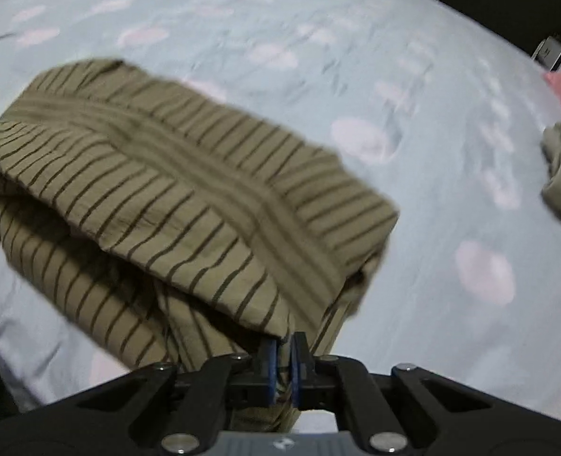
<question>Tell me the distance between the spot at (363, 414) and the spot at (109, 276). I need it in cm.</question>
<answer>16.0cm.</answer>
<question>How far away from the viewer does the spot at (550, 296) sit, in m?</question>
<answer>0.282m.</answer>
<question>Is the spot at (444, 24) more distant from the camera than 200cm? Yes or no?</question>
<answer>No.</answer>
